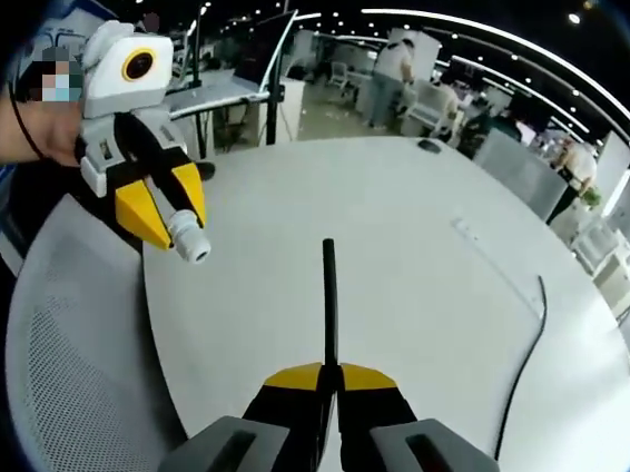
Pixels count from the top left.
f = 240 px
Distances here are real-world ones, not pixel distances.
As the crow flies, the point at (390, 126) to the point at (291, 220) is 3.72 m.
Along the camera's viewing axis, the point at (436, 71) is 3.50 m out.
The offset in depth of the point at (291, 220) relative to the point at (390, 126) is -3.02 m.
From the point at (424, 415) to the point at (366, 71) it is 5.39 m.
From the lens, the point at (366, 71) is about 4.01 m away.
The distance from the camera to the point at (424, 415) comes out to 0.19 m.
